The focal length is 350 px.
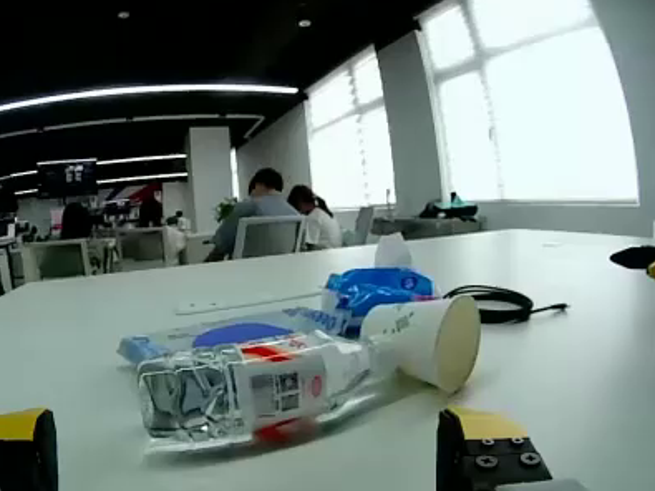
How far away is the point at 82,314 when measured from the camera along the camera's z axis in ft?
1.542

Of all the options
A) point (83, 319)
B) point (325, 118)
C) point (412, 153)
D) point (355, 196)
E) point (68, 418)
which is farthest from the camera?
point (325, 118)

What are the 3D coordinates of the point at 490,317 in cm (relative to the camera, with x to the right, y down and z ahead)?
(19.9, 8.3, 38.6)

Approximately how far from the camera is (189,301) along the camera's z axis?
56.8 centimetres

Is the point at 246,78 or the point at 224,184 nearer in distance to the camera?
the point at 246,78

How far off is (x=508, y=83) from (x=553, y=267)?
218.2 centimetres

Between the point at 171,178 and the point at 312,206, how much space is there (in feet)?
10.961

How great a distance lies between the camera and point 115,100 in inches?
150.96

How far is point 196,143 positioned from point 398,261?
16.781 feet

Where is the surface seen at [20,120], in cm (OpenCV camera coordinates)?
(-420.5, -186.0, 330.0)

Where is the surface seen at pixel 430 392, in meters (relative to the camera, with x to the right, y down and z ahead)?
(0.083, 0.110, 0.247)

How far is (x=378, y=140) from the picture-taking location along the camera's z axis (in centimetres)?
370.7

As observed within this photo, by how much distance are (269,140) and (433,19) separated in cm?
357.6

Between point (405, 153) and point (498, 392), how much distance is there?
3261 millimetres

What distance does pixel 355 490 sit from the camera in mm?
148

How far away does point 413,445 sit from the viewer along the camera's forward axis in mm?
183

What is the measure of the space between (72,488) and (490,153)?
288.1 centimetres

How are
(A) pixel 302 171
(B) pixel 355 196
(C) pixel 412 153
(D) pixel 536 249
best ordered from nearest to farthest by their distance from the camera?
(D) pixel 536 249 → (C) pixel 412 153 → (B) pixel 355 196 → (A) pixel 302 171

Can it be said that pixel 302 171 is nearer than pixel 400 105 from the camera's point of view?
No

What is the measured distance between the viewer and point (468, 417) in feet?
0.315

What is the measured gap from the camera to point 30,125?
3.524 metres

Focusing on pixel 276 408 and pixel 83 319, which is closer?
pixel 276 408

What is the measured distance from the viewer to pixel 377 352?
0.244 meters
